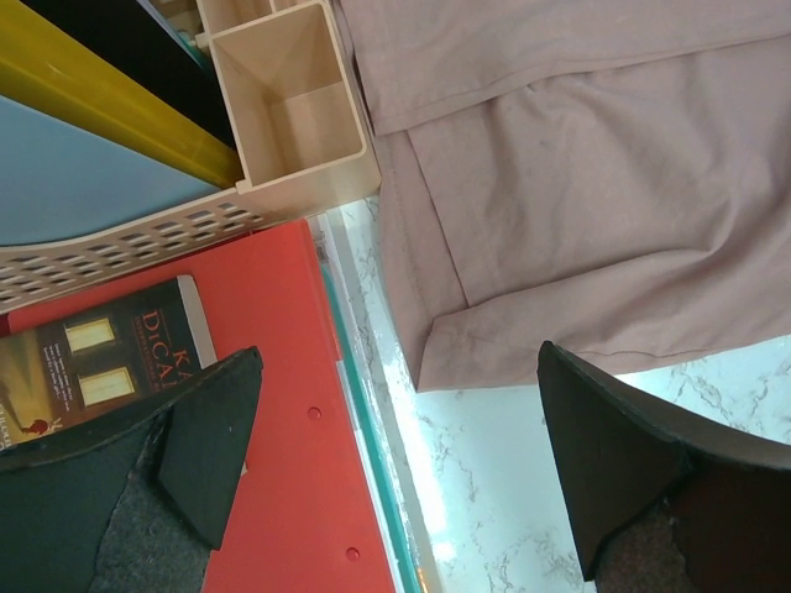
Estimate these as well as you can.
Q1. Assuming x increases rightward, does the cloth at (586, 153) have a smaller x-coordinate than the image's centre pixel?
A1. no

Q2. Should a rope on the cloth at (586, 153) be pulled rightwards to centre it in the frame?
A2. no

Q3. Answer false or true: in the wrist camera view, the gripper is to the right of the red folder at (303, 531).
A3. true

